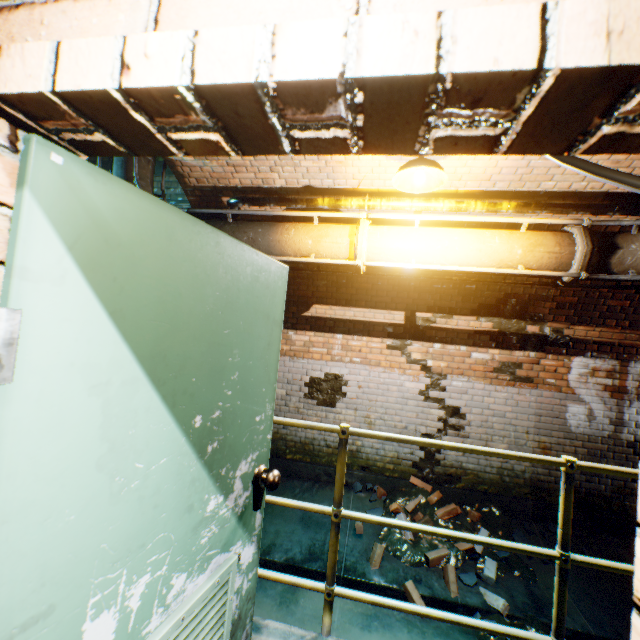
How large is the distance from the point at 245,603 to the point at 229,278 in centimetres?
146

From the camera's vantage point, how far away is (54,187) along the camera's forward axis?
2.07 ft

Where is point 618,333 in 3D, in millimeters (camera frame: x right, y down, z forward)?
(4143, 187, 4441)

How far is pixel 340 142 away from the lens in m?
0.54

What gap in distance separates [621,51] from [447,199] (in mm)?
3531

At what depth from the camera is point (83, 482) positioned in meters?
0.73

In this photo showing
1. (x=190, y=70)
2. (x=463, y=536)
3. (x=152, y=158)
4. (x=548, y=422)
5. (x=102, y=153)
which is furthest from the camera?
(x=548, y=422)

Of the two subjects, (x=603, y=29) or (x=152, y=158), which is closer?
(x=603, y=29)

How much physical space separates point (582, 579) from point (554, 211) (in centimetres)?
428

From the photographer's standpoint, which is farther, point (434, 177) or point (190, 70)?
point (434, 177)

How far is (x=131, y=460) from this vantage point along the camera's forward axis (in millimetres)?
840

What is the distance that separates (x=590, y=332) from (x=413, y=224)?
2950 mm

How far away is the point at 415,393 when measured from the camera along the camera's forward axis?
16.2 feet

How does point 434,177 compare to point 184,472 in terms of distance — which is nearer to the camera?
point 184,472

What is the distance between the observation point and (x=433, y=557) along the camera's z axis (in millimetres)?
3805

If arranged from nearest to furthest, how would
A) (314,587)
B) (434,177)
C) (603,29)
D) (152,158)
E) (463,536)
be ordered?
(603,29), (463,536), (314,587), (434,177), (152,158)

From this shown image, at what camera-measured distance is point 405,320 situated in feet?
16.3

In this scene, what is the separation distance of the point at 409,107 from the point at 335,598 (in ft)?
14.5

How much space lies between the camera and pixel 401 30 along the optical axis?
0.39 metres

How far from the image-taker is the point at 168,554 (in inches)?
38.9

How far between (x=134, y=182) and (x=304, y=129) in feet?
14.0

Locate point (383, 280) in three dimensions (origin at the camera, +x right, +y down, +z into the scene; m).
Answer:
(0.96, -0.60, 4.86)

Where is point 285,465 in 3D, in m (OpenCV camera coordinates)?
(-0.56, 2.34, 5.15)
